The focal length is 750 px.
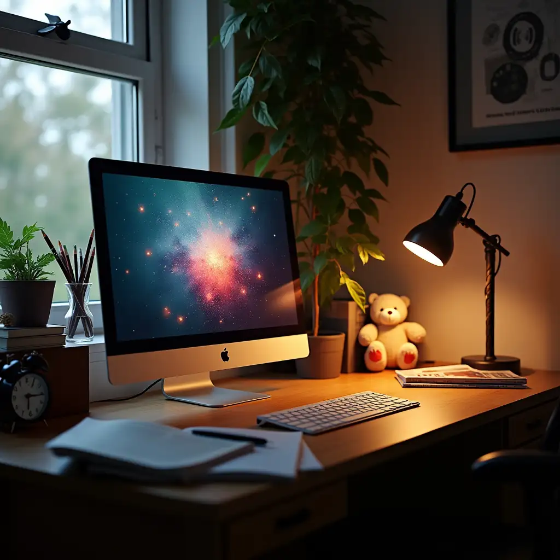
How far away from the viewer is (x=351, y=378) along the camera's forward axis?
203 centimetres

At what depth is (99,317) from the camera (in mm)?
2010

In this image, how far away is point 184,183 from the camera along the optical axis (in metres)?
1.64

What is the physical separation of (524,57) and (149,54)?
1.07 metres

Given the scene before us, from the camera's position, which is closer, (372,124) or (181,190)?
(181,190)

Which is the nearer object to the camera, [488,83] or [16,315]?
[16,315]

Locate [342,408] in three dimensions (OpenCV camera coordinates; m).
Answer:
(0.13, 0.26, 1.50)

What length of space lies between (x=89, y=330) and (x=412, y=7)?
4.57 ft

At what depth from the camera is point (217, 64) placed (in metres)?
2.15

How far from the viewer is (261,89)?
2.08 metres

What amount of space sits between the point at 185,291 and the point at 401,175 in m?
1.01

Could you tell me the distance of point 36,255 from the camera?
1.93 metres

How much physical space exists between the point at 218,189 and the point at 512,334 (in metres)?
1.00

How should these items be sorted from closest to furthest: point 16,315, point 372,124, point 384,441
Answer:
point 384,441 → point 16,315 → point 372,124

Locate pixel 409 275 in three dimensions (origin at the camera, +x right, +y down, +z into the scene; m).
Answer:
(0.41, -0.01, 2.34)

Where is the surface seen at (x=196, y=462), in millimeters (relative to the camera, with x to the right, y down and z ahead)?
(-116, 253, 1034)

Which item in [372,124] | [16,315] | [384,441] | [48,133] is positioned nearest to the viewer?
[384,441]

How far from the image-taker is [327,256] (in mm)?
2043

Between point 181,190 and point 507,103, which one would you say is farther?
point 507,103

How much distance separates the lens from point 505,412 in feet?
5.27

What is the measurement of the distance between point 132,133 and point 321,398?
986 mm

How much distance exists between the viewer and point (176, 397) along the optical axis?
1.67 meters

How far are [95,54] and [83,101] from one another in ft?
0.44
